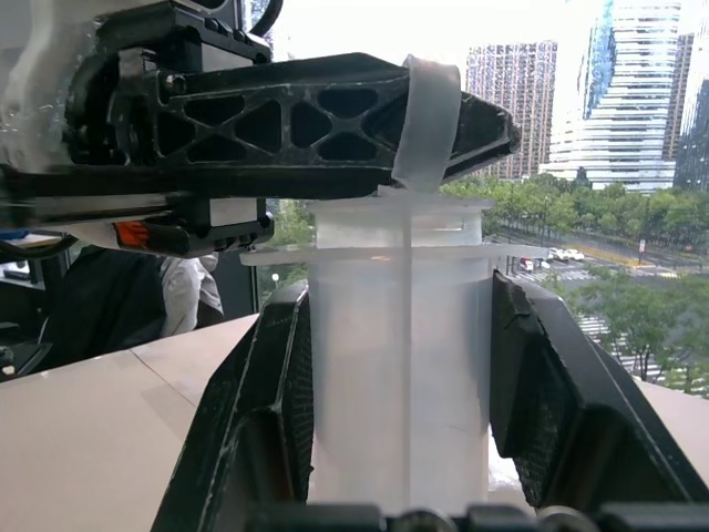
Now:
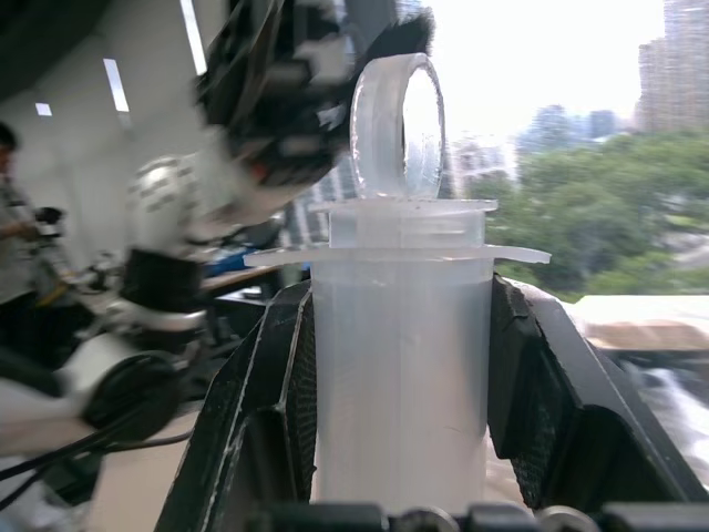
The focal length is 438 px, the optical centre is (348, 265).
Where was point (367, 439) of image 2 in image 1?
moved
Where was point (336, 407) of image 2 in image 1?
moved
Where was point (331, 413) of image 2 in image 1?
moved
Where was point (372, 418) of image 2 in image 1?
moved
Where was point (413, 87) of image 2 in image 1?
moved
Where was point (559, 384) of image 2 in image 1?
on the gripper
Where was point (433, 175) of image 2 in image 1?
moved
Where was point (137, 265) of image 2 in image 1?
out of view
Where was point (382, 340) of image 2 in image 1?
moved
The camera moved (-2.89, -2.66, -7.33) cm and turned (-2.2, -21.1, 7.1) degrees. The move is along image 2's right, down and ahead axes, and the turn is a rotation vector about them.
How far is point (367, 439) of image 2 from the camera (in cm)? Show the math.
Same point in image 1: it moved, so can't triangulate
Depth by eye ≈ 8.5 cm
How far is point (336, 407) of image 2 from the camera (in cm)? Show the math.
Same point in image 1: it moved, so can't triangulate
Depth by eye ≈ 8.7 cm
